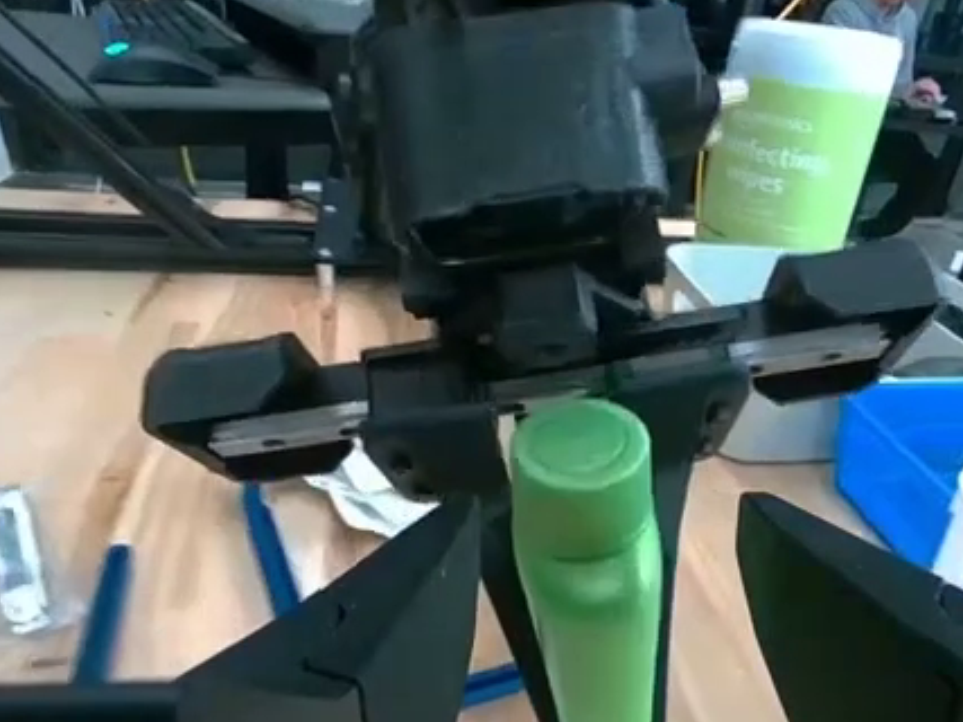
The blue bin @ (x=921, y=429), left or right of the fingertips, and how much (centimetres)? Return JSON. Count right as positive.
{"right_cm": 19.3}

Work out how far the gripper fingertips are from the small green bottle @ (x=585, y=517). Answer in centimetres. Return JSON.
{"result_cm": 0.7}

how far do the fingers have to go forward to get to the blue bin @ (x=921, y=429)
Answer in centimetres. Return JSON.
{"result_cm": 27.3}

